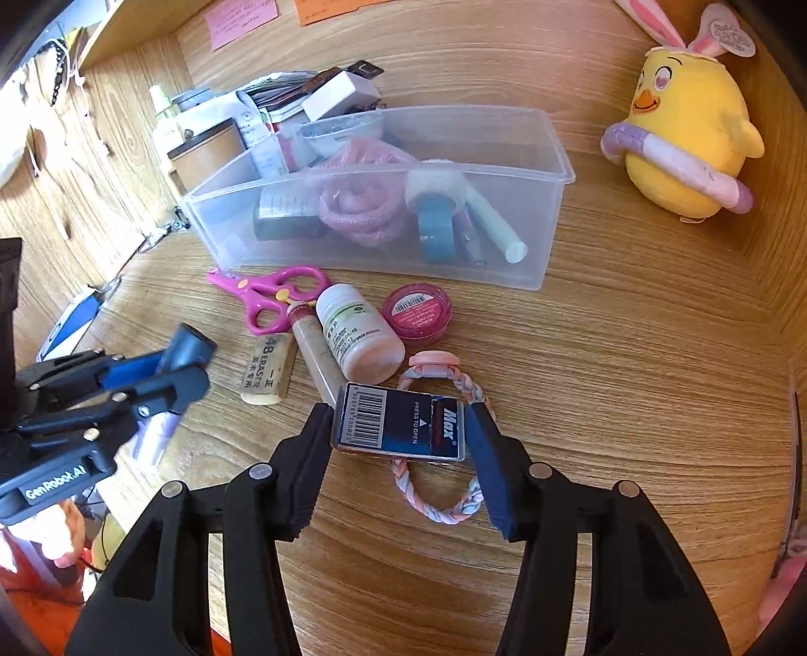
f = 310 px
Does the eraser seen at [265, 386] fall inside the right half of the frame?
Answer:
No
If the camera pans right, will the eraser seen at [265, 386] drift toward the middle of the frame?
Answer:
No
